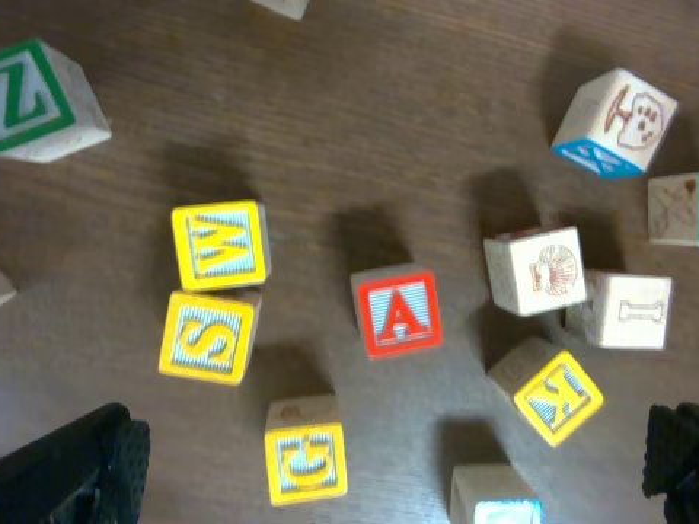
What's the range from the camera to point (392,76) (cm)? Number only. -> 20.2
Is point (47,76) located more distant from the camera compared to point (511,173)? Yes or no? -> No.
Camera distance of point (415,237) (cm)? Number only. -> 21.0
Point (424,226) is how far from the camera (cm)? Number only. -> 21.0
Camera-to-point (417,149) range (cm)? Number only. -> 20.6
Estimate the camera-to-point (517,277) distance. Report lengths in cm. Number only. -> 18.3
